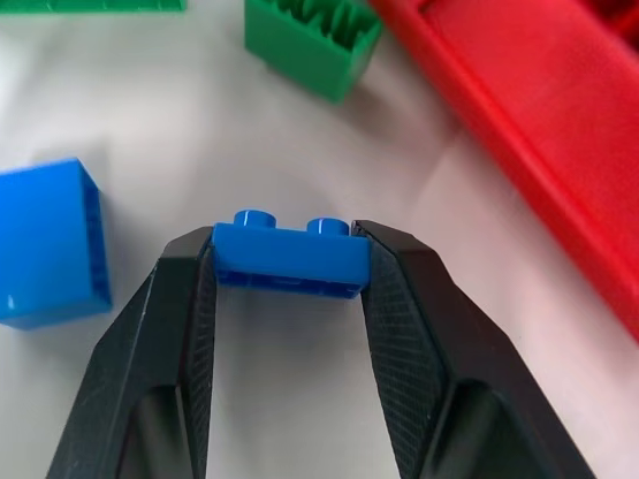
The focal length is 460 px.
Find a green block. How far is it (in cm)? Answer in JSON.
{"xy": [305, 29], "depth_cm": 10.7}
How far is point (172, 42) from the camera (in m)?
0.132
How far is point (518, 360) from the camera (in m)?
0.060
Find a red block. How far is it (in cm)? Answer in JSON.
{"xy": [517, 17], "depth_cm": 8.6}
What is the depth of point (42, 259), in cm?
9.0
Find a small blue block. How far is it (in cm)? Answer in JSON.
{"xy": [318, 260], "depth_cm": 8.7}
